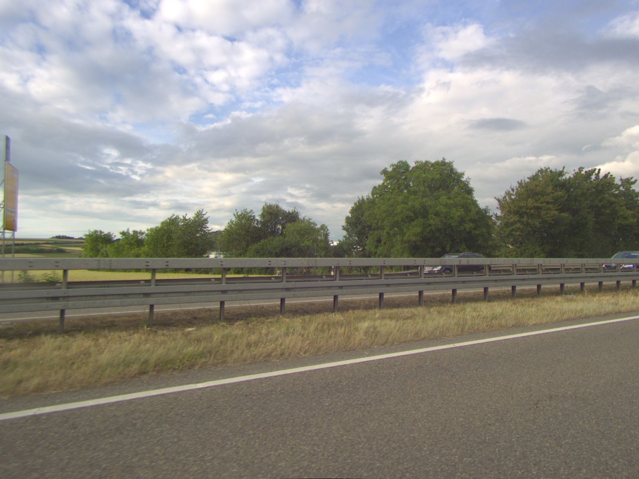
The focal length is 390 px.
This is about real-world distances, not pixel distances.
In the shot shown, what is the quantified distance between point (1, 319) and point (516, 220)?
34.2 metres

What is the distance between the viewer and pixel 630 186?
41.5 m

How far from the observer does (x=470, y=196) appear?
33931mm

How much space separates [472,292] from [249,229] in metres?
60.1

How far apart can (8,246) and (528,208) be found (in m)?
33.3

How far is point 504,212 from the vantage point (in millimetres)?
33243

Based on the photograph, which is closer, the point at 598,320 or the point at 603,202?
the point at 598,320

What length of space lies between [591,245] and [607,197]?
15.0 feet

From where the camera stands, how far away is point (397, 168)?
3807 cm

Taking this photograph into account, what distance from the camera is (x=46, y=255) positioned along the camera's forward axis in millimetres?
6473

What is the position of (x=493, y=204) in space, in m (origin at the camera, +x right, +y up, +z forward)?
(15.46, 2.96, 34.66)

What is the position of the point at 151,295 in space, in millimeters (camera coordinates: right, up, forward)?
(-2951, -940, 6948)

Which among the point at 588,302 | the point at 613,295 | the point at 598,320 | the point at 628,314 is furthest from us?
the point at 613,295

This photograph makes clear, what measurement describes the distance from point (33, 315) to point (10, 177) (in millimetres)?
11925

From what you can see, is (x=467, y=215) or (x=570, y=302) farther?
(x=467, y=215)

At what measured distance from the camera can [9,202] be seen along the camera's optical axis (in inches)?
636

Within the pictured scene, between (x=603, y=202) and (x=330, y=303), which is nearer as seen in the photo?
(x=330, y=303)

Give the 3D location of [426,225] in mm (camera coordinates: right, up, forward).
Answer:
(9166, 1169, 33524)

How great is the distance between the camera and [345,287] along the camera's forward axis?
8857 mm

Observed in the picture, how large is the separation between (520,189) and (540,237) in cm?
596

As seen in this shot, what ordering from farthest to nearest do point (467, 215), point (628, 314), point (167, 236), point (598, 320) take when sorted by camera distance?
1. point (167, 236)
2. point (467, 215)
3. point (628, 314)
4. point (598, 320)

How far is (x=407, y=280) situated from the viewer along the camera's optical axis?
32.4 ft

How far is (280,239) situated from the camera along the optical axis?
54.4 metres
